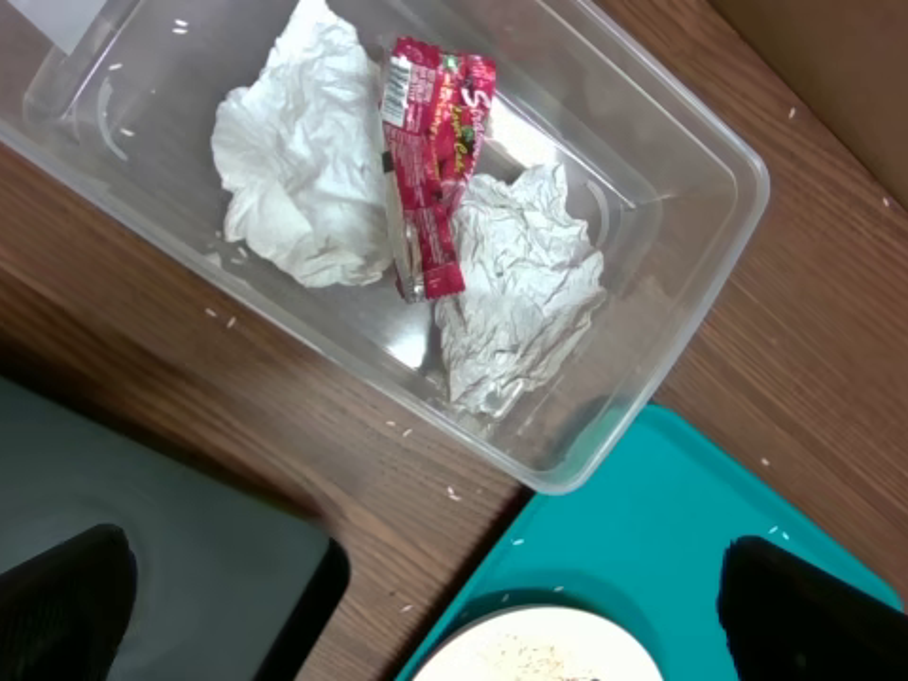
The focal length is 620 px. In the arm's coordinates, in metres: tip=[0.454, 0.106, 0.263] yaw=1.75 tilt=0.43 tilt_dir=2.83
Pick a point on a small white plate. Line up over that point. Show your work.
Small white plate: at (534, 644)
Going straight down, the gripper lands at: (328, 364)
Gap right in the picture ≈ 0.130 m
Gap up in the picture ≈ -0.180 m
Picture right, in the arm's axes = (cos(yaw), sin(yaw)) = (cos(1.75), sin(1.75)) = (-0.178, 0.984)
Picture up, in the arm's axes = (-sin(yaw), cos(yaw)) = (-0.984, -0.178)
Move = gap right · picture right + gap up · picture up = 0.130 · (-0.178, 0.984) + (-0.180) · (-0.984, -0.178) = (0.154, 0.160) m
Target = tip + move = (0.454, 0.106) + (0.154, 0.160) = (0.608, 0.266) m
Length of the move = √(0.154² + 0.160²) = 0.222 m
Already lined up (within 0.02 m)? 0.222 ≥ 0.02, so no
